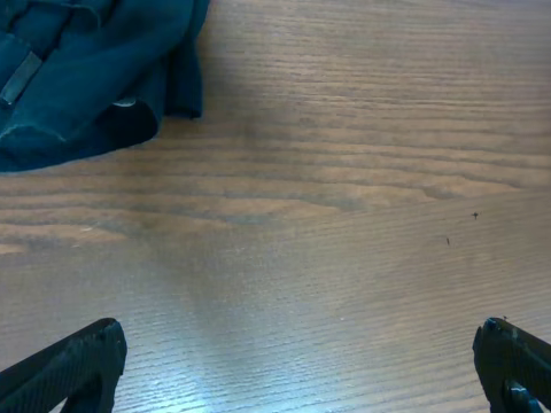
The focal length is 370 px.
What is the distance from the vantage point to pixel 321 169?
0.988ft

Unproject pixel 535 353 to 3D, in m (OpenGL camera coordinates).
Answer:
(0.052, -0.030, -0.070)

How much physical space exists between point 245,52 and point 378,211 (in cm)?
17.0

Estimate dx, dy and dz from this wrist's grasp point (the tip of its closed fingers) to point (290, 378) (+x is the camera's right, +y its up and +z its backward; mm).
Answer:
(6, -91, -175)

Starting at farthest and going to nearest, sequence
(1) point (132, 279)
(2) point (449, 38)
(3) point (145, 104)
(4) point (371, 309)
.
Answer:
(2) point (449, 38), (4) point (371, 309), (1) point (132, 279), (3) point (145, 104)

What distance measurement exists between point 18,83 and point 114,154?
0.07 meters

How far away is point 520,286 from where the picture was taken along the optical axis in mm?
318

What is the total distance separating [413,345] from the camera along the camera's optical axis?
0.29 meters

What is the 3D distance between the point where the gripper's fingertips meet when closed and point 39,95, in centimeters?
18.1

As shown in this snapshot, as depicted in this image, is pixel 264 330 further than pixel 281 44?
No

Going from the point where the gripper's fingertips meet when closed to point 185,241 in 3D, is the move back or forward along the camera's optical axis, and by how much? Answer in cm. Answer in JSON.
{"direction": "forward", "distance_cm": 17.8}

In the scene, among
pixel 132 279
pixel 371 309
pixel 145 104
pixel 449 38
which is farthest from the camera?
pixel 449 38

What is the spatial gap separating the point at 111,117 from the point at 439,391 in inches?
12.22

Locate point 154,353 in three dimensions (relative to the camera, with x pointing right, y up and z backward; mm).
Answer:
(-81, -100, -257)

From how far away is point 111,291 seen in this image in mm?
259

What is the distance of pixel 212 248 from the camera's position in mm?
276

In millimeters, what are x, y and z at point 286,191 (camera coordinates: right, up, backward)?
(9, 12, -293)

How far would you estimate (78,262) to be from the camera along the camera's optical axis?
25.8 centimetres

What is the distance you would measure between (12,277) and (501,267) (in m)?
0.38

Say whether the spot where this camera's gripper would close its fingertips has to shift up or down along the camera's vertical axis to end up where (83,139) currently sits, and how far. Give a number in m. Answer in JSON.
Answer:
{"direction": "up", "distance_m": 0.074}

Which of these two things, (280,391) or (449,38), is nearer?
(280,391)

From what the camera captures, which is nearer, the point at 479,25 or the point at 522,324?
the point at 522,324

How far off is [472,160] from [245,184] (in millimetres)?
210

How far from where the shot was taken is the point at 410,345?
0.953 feet

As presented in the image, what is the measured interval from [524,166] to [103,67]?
14.13 inches

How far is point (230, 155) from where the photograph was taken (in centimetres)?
28.9

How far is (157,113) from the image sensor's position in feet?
0.73
